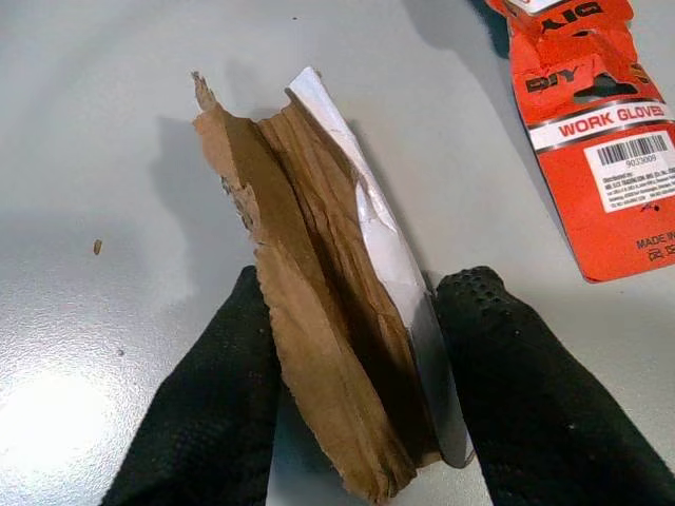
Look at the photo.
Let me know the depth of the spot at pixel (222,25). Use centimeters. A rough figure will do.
Roughly 13 centimeters.

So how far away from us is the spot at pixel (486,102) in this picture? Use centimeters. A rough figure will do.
Roughly 13 centimeters from the viewpoint.

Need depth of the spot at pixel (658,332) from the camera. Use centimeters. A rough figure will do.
About 11 centimeters.

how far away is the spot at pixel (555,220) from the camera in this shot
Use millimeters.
Roughly 118 millimeters from the viewpoint.

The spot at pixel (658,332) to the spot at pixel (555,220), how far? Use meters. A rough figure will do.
roughly 0.04 meters

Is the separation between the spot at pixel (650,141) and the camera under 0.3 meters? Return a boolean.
true

